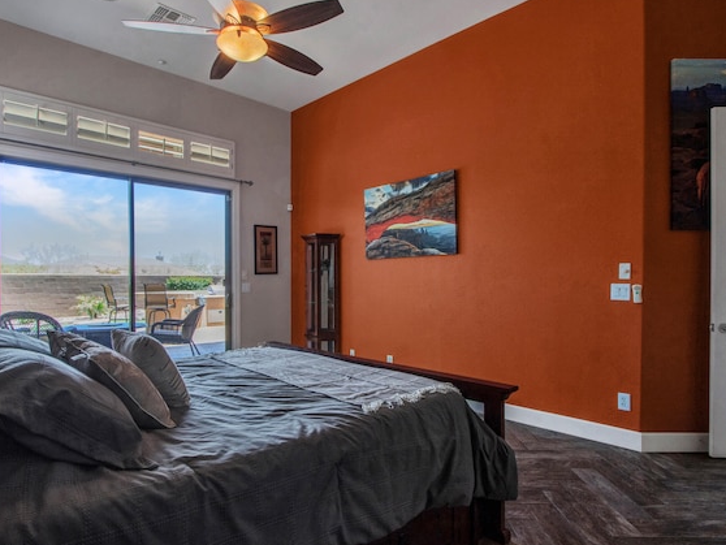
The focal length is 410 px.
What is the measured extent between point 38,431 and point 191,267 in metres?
4.03

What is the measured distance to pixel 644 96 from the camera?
9.87 ft

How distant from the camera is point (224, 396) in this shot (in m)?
1.81

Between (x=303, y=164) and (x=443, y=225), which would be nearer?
(x=443, y=225)

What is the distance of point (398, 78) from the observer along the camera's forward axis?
4460 millimetres

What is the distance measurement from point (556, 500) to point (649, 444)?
1.14 metres

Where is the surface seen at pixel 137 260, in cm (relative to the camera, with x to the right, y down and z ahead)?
(-245, -13, 435)

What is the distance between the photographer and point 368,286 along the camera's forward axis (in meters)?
4.76

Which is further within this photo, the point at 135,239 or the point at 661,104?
the point at 135,239

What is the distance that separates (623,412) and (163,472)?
10.4ft

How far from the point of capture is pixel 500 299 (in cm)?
368

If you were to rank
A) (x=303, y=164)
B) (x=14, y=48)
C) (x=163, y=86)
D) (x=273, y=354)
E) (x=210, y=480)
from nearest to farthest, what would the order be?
(x=210, y=480)
(x=273, y=354)
(x=14, y=48)
(x=163, y=86)
(x=303, y=164)

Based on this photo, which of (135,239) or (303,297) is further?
(303,297)

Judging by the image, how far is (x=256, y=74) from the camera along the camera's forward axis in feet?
15.1

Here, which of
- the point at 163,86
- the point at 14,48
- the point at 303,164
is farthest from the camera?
the point at 303,164

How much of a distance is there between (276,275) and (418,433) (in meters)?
4.19

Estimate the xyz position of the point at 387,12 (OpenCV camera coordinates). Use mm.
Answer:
(203, -2271, 3591)

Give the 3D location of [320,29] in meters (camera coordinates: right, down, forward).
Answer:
(-0.40, -2.25, 3.78)

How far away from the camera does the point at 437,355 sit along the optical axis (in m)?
4.11

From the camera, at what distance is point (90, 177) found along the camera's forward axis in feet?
13.5

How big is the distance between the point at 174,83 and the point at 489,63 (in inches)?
133

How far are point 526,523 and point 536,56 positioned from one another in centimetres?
343

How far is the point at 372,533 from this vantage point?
1.40 m
